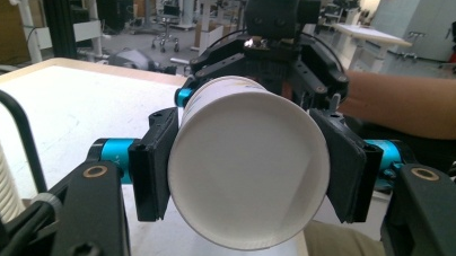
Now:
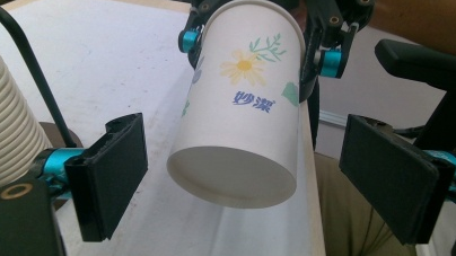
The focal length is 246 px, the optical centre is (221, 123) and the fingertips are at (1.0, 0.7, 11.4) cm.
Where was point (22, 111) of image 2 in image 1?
[8, 191]
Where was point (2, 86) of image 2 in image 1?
out of view
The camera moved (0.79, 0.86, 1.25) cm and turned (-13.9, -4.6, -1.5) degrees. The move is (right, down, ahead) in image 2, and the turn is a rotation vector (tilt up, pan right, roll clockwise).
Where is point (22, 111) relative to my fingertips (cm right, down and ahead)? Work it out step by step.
Same point in image 1: (8, 191)
Lens distortion: small
Without the rotation = (8, 191) rotated by (13.9, 4.6, 1.5) degrees = (46, 123)
Parallax in x = 46 − 22 = 24 px
Pixels from centre = 46 − 221 = -175 px
Depth = (focal length × move right − pixels from centre × move ahead) / parallax = (246 × 0.79 − (-175) × 1.25) / 24 = (194.34 − (-218.75)) / 24 = 413.09 / 24 = 17.2 cm
Right of the camera ≈ -14.1 cm
Down from the camera ≈ -0.9 cm
From the fingertips = (right, down, depth) − fingertips = (-14.1, -0.9, 17.2) − (1.0, 0.7, 11.4) = (-15.1, -1.6, 5.8) cm
Would the fingertips close on that exact spot? no
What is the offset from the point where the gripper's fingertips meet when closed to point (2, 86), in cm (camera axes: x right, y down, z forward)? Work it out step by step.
Same point in image 1: out of view, so can't triangulate
Estimated depth ≈ 14.8 cm
Right of the camera = (x − centre x) × depth / focal length = (2 − 221) × 14.8 / 246 = -13.2 cm
Down from the camera = (y − centre y) × depth / focal length = (86 − 123) × 14.8 / 246 = -2.2 cm
From the fingertips = (right, down, depth) − fingertips = (-13.2, -2.2, 14.8) − (1.0, 0.7, 11.4) = (-14.2, -2.9, 3.4) cm
Would the fingertips close on that exact spot? no
